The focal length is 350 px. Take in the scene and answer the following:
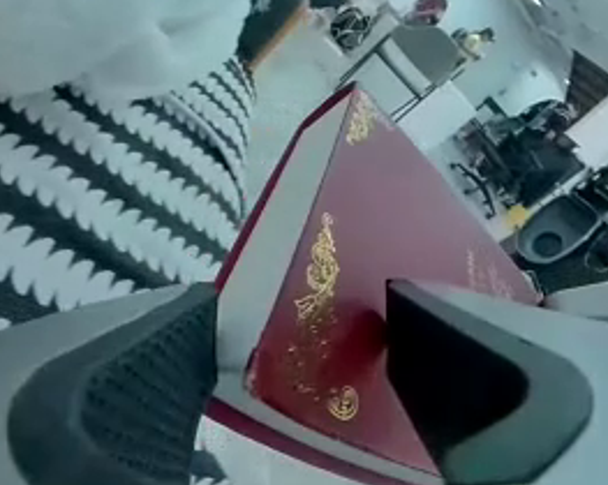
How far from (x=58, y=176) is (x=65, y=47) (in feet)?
0.356

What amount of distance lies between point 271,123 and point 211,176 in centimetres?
100.1

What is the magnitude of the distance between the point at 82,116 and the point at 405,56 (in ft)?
6.777

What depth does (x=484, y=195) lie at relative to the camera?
10.960ft

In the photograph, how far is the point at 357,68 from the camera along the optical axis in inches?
85.17

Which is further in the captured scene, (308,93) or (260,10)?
(308,93)

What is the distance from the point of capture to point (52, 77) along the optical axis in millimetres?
210

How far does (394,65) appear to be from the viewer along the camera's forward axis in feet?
6.489

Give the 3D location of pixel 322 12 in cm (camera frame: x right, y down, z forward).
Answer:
(20.2, -229.0, 299.6)

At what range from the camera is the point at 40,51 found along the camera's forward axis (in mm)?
176

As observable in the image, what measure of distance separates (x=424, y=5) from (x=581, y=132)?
3.126 meters

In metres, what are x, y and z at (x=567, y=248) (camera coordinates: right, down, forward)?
(1.582, 0.135, 1.912)

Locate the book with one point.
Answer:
(338, 303)

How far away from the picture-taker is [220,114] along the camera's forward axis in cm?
45.2

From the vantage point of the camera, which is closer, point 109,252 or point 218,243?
point 109,252

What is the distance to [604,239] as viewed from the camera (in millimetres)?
1825

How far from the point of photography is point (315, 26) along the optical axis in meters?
2.710

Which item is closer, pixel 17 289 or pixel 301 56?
pixel 17 289
